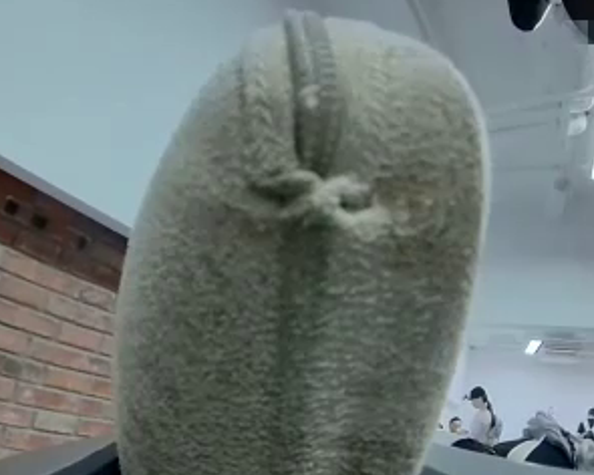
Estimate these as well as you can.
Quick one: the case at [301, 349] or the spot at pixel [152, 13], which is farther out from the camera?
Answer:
That would be the spot at pixel [152, 13].
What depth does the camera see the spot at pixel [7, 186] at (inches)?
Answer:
Maybe 20.1 in.
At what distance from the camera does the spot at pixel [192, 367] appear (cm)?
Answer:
5.5 cm from the camera.
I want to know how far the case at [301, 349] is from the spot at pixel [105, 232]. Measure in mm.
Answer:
Estimated: 825 mm.
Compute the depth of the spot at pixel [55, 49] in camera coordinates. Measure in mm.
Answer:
Approximately 522 mm.
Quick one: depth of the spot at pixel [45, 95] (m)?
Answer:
Depth: 0.504 m.
